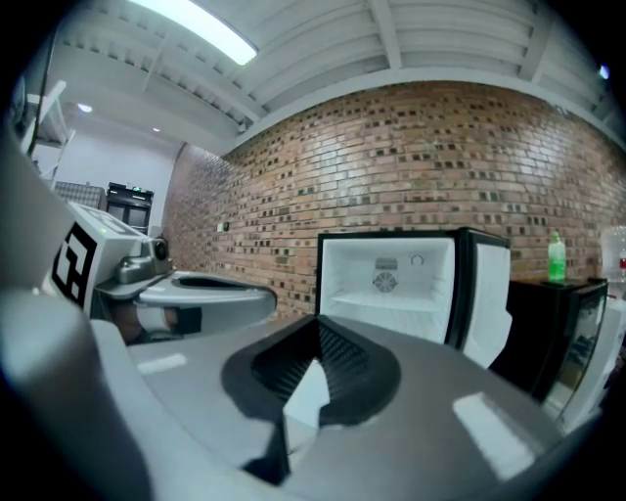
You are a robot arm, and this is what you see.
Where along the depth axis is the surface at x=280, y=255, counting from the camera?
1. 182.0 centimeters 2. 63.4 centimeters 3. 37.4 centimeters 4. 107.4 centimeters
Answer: 4
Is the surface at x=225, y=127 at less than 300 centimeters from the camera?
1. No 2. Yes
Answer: 2
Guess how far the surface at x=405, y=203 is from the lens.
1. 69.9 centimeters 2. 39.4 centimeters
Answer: 1
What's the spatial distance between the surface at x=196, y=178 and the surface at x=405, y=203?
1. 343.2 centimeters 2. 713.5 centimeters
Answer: 1
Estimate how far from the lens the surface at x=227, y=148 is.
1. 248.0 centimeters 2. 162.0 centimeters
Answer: 2
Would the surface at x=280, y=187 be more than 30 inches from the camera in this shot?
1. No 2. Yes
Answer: 2
